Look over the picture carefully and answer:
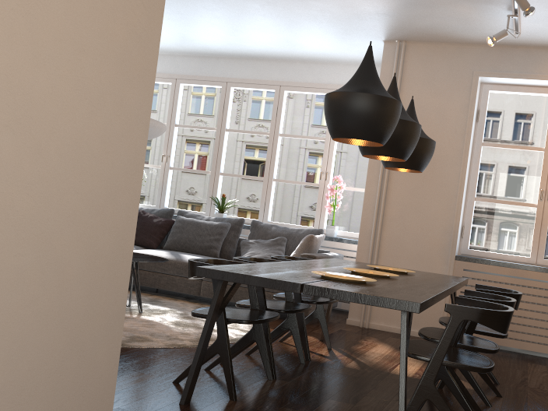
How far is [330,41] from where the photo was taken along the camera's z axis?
277 inches

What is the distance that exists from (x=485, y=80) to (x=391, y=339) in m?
2.60

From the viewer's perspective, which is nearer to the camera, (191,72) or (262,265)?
(262,265)

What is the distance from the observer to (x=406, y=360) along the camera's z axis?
306cm

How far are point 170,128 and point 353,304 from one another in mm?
3382

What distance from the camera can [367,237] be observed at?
21.9 ft

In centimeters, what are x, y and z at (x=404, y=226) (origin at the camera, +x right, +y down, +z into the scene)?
(125, 20, 654)

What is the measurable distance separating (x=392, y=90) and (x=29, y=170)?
10.6 feet

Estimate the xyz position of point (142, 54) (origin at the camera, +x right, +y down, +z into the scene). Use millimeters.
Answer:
(-312, -356, 1651)

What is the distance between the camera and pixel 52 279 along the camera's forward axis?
1437 millimetres

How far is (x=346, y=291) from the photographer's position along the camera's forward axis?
3061 millimetres

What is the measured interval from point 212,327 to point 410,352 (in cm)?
98

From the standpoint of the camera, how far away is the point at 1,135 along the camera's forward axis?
1259 mm

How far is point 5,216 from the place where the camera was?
129 cm

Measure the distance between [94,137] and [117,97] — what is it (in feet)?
0.39

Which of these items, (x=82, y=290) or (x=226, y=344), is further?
(x=226, y=344)

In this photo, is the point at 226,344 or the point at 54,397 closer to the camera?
the point at 54,397

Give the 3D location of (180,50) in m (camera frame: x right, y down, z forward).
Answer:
(-1.13, -1.87, 8.39)

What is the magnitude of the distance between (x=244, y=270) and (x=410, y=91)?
3753 millimetres

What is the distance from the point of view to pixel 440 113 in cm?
648

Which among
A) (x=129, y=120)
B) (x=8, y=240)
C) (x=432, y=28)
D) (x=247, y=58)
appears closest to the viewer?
(x=8, y=240)

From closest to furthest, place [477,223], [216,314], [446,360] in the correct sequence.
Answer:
[446,360]
[216,314]
[477,223]

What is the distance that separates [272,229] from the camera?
290 inches
